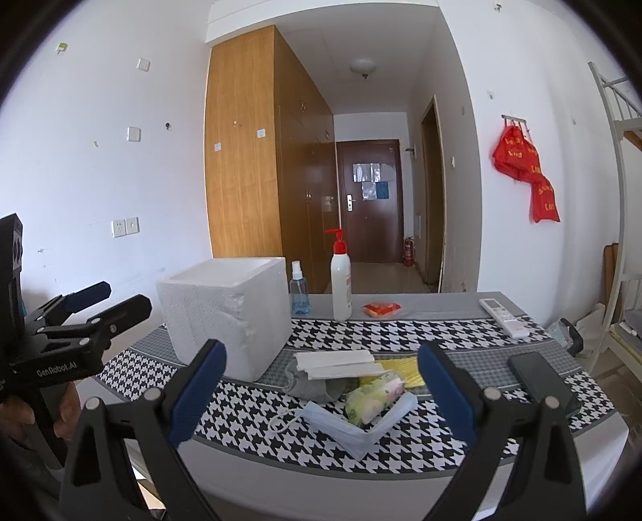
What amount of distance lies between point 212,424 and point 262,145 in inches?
60.59

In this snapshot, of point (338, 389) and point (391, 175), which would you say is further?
point (391, 175)

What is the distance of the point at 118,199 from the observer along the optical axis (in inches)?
34.01

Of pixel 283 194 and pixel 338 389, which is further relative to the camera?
pixel 283 194

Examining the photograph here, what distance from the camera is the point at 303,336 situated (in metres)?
0.465

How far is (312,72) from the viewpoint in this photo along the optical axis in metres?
1.959

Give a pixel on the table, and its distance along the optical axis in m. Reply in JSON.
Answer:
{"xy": [441, 321], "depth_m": 0.466}

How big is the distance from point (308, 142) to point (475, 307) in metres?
2.099

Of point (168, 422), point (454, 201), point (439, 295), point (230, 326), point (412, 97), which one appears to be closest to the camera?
point (168, 422)

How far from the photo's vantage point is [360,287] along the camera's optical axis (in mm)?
2843

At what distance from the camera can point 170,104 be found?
105.6 centimetres

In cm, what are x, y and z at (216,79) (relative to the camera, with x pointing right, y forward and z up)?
(-78.3, 129.5, 144.8)

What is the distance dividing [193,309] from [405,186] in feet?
12.194

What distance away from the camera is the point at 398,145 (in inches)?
129.42

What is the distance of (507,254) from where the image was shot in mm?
1139

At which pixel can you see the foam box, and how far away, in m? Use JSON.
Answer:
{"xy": [227, 317], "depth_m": 0.300}

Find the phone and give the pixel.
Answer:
(542, 381)

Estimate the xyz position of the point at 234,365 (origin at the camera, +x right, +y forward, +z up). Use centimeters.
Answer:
(-12.5, 32.3, -13.4)

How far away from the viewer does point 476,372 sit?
0.973 ft

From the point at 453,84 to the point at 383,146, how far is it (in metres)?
2.329
